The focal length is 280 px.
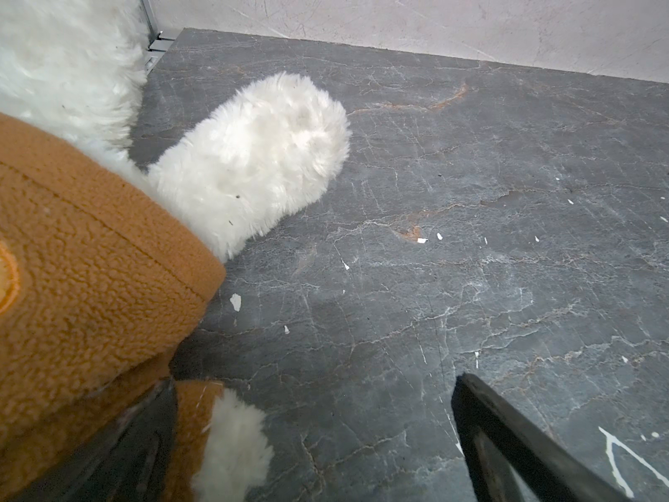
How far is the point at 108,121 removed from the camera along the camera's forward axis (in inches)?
4.88

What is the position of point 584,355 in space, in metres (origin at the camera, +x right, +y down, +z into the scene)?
(0.143, 0.056, 0.174)

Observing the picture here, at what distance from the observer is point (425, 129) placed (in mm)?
272

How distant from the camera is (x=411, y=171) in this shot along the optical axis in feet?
0.784

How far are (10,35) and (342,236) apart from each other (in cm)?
18.7

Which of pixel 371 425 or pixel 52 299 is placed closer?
pixel 52 299

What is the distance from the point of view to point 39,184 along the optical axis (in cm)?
8.6

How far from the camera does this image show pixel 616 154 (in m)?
0.278

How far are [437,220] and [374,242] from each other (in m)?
0.054

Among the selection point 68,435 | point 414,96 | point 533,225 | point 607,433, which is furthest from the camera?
point 414,96

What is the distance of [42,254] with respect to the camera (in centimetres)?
8.3

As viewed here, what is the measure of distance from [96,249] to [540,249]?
0.257m

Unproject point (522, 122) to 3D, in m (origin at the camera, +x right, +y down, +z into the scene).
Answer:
(0.190, -0.123, 0.292)

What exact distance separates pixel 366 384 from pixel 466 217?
0.140 metres

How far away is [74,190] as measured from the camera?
0.091 meters

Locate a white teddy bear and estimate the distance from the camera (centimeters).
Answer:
(47,260), 8.4 centimeters

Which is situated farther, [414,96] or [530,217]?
[414,96]

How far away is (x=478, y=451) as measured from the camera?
0.087 metres
